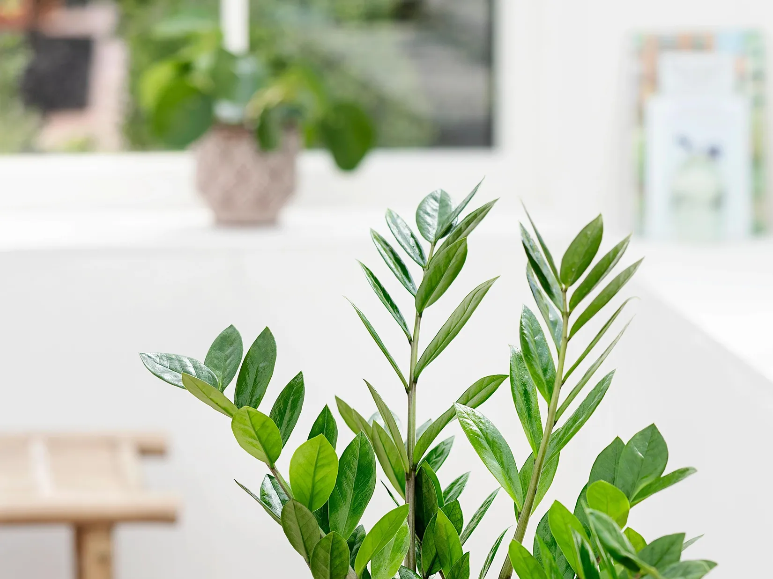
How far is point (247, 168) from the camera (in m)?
4.029
